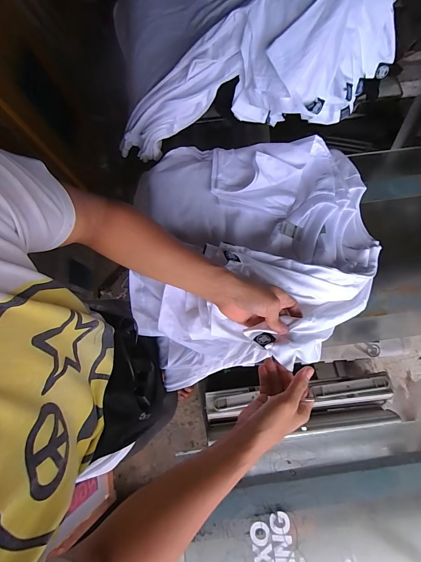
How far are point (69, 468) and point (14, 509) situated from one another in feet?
0.331

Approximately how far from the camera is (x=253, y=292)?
40.5cm

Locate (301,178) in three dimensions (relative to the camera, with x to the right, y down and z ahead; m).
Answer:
(0.194, -0.217, 0.609)

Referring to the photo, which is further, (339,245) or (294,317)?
(339,245)

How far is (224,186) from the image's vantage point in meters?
0.615

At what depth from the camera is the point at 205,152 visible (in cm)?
67.1

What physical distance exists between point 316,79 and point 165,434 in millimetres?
1460

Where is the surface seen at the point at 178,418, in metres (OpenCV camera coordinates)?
(-0.156, 0.668, 1.399)

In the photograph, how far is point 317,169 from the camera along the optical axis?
60.8cm

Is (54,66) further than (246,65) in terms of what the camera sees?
Yes

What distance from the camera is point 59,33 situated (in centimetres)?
127.8

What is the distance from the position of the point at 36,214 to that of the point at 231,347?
1.209 feet

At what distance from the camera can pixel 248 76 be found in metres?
0.555

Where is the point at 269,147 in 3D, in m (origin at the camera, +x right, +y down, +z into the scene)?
(0.127, -0.283, 0.612)

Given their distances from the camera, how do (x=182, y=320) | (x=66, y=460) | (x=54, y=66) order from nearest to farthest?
(x=66, y=460)
(x=182, y=320)
(x=54, y=66)

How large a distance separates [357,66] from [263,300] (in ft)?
1.584

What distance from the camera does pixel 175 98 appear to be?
0.611 meters

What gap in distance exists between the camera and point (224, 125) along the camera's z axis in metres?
1.319

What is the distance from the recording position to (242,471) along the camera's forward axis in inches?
14.50

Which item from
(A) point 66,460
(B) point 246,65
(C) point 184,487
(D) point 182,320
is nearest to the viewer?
(A) point 66,460

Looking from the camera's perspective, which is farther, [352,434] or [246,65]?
[352,434]

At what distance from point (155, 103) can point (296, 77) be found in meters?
0.301
